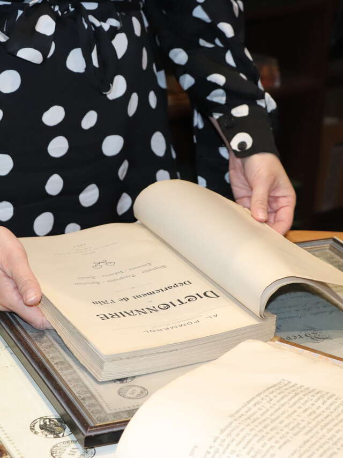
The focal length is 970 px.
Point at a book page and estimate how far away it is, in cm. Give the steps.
Position in the image: (130, 289)
Endpoints: (29, 255), (257, 323)
Size in pixels = √((257 − 29)² + (323 − 255)²) = 238 px
Physical size ≈ 21.6 cm
Distance = focal length × physical size ÷ size in pixels = 970 × 21.6 ÷ 238 = 88.0 cm
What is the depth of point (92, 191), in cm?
115.1
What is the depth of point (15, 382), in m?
0.809
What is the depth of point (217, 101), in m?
1.183
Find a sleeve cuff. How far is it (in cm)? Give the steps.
Position in the image: (248, 131)
Endpoints: (223, 114), (279, 155)
Size in pixels = √((279 − 223)² + (155 − 114)²) = 69 px
Physical size ≈ 8.3 cm
Distance = focal length × physical size ÷ size in pixels = 970 × 8.3 ÷ 69 = 116.7 cm
